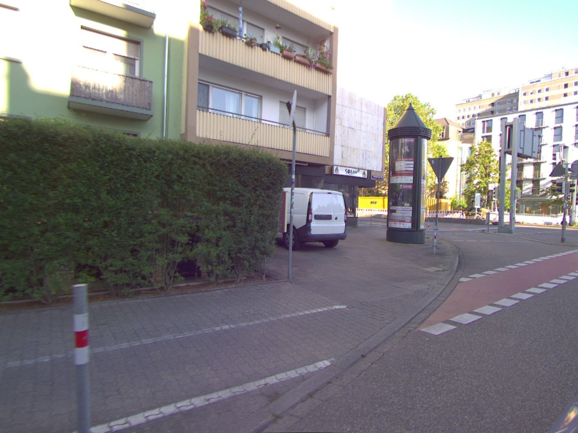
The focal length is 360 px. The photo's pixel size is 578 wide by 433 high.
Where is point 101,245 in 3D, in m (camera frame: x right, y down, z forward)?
(-2.70, 0.40, 5.31)

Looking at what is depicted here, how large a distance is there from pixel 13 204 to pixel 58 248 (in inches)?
29.3

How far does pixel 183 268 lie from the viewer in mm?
6627

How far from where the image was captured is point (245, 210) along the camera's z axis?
650 cm

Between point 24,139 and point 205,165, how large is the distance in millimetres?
2354

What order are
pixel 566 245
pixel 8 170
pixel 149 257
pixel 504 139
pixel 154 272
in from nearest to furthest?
pixel 8 170
pixel 149 257
pixel 154 272
pixel 566 245
pixel 504 139

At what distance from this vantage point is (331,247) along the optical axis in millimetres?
11078

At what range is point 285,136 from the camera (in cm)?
1485

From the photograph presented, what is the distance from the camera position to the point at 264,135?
1425 centimetres

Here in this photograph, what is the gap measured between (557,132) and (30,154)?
230ft

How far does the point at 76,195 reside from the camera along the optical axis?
5.02 meters

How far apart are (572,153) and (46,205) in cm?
3612

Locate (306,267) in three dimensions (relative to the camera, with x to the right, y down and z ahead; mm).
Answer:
(402, 1107, 8140)

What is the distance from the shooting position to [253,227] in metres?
6.59

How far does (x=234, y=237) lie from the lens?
6.47m

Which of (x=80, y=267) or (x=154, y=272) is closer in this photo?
(x=80, y=267)

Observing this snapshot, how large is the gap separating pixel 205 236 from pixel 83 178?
1986 mm

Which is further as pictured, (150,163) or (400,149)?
(400,149)

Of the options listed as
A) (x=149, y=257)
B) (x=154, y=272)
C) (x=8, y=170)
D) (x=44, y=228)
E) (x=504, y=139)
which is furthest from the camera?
(x=504, y=139)

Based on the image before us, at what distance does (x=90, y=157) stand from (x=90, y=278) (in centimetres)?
229

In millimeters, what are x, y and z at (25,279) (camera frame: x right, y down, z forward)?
(-3479, 794, 4910)

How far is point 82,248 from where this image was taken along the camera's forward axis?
5.25 metres

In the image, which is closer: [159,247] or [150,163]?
[150,163]
